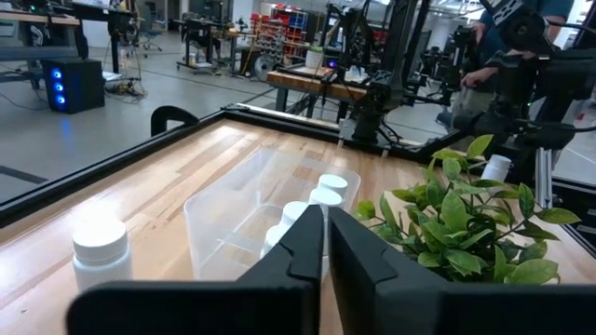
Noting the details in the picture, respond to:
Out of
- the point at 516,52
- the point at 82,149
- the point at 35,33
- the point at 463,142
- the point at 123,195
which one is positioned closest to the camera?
the point at 123,195

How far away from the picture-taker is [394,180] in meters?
0.597

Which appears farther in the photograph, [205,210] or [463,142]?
[463,142]

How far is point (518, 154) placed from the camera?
2.221 ft

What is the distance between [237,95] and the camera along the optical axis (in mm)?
4116

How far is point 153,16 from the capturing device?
4.564 meters

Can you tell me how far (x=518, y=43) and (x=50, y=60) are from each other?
371.4 cm

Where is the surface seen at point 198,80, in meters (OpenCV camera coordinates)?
(-1.540, -1.368, 4.575)

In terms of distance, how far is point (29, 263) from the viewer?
11.02 inches

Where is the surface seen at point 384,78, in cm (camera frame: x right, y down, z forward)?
(18.7, -20.5, 67.0)

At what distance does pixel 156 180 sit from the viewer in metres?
0.452

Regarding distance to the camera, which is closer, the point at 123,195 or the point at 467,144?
the point at 123,195

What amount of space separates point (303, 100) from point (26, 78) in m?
3.047

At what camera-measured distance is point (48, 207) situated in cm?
35.4

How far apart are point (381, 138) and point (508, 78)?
0.294 meters

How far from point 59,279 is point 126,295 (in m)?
0.320

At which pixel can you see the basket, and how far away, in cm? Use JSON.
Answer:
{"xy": [234, 219], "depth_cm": 38.0}

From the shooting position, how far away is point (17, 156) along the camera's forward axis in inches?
83.49
